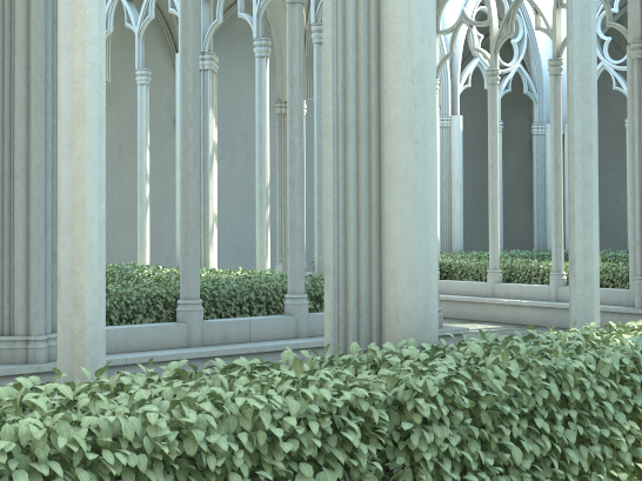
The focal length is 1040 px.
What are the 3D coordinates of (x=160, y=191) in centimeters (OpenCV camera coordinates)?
(-373, -115, 2416)

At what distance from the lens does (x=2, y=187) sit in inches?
345

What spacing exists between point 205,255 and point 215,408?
11.8m

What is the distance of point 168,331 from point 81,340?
5.55 m

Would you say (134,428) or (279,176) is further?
(279,176)

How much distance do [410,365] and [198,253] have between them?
5.57m

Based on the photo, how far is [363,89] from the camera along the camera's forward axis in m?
5.14

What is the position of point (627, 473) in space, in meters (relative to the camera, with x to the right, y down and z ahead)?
(1.42, 1.08, 4.92)

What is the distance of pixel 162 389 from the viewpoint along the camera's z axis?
3878 millimetres

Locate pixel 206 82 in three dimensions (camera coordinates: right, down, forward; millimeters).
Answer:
(-1680, -2309, 15172)

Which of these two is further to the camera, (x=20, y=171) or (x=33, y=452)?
(x=20, y=171)

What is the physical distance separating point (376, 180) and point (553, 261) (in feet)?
37.2

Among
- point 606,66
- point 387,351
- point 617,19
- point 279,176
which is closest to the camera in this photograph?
point 387,351

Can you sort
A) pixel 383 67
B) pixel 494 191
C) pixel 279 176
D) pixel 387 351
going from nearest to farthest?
pixel 387 351
pixel 383 67
pixel 494 191
pixel 279 176

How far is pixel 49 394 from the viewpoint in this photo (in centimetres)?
374

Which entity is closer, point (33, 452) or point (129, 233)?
point (33, 452)

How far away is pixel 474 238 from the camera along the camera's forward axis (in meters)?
30.7

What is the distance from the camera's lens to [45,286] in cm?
887

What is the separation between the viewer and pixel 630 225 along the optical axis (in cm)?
1484

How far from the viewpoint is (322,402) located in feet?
12.4

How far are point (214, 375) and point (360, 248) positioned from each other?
3.92 ft

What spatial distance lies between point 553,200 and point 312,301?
5.99 meters

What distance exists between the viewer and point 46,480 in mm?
3206
